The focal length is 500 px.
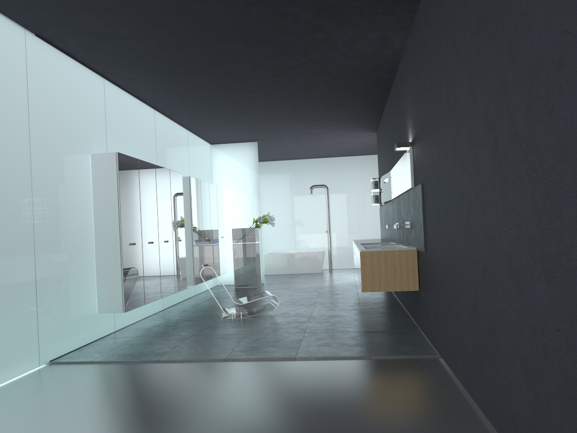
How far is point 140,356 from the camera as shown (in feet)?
19.1

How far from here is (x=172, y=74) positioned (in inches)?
294

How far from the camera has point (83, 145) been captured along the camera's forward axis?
6758 millimetres

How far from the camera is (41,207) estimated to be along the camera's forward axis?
575cm

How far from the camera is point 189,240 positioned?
10120 mm

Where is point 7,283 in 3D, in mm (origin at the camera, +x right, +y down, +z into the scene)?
(-2877, 572, 5117)

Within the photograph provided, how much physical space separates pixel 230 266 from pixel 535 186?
445 inches

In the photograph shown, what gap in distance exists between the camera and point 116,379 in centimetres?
499

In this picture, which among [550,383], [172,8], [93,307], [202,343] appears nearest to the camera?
[550,383]

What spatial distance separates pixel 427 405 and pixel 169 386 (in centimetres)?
233

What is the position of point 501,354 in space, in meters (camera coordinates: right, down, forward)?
(1.32, 0.79, 3.10)

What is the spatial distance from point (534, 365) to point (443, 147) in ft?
8.06

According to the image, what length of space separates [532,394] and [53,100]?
5.94 m

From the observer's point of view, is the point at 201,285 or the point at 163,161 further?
the point at 201,285

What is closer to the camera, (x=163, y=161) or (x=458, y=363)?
(x=458, y=363)

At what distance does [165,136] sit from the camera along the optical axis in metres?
9.93

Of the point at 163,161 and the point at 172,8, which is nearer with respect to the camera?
the point at 172,8

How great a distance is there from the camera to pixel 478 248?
3.51 metres

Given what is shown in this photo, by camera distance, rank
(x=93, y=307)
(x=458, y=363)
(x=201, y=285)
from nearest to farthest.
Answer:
(x=458, y=363)
(x=93, y=307)
(x=201, y=285)

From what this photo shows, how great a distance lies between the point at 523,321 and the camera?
2.67m

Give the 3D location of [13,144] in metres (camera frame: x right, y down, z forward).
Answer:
(-2.92, -0.89, 5.31)

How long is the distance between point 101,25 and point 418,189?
4.11 metres

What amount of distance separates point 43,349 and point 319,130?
834 cm
